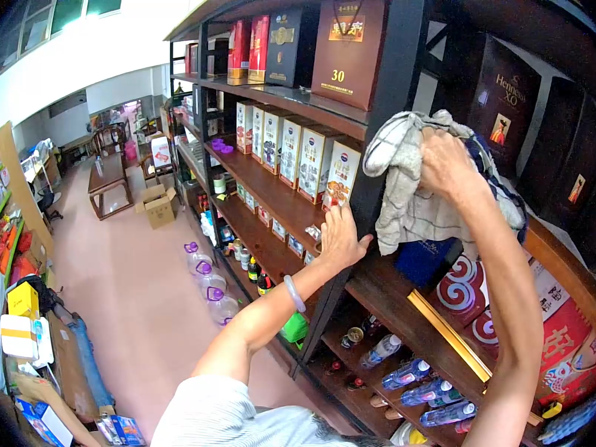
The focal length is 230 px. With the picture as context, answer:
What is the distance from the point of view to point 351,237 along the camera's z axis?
1.303 ft

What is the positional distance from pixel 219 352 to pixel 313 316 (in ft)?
1.842

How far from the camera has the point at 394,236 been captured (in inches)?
13.22

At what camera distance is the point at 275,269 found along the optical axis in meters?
0.969

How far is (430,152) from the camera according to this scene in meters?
0.230

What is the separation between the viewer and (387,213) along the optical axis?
308mm

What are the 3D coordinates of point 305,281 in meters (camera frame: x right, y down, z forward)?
(0.012, 0.094, 0.362)

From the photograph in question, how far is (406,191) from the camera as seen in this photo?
0.859 feet

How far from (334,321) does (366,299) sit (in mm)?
269

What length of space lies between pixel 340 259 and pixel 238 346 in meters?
0.219

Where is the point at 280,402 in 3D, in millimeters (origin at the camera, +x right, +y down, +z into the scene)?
(-130, 1277, 1259)

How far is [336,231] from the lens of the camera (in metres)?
0.414

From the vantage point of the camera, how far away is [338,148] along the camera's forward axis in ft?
1.911

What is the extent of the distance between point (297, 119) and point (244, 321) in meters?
0.574

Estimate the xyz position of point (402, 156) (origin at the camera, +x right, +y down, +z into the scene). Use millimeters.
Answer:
(124, -79, 245)

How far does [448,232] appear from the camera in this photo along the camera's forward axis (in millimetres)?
282
